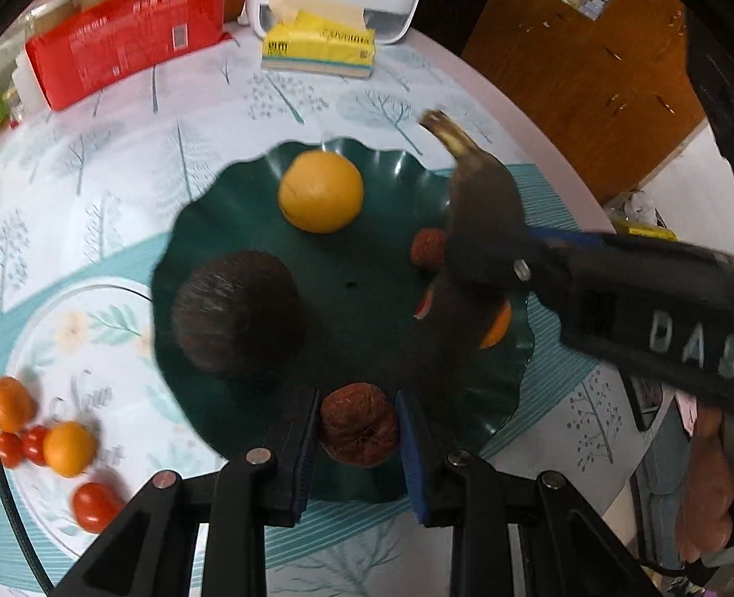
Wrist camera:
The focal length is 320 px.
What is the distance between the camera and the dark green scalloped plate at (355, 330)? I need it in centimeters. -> It's 18.5 centimeters away.
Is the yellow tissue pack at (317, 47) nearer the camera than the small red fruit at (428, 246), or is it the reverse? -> Looks like the small red fruit.
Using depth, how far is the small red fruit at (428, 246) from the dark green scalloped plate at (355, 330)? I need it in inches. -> My estimate is 2.7 inches.
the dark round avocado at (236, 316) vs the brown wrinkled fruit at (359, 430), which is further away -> The dark round avocado is more distant.
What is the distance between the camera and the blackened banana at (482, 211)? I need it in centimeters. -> Roughly 11.2 centimeters.
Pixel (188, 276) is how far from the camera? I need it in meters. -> Depth: 0.162 meters.
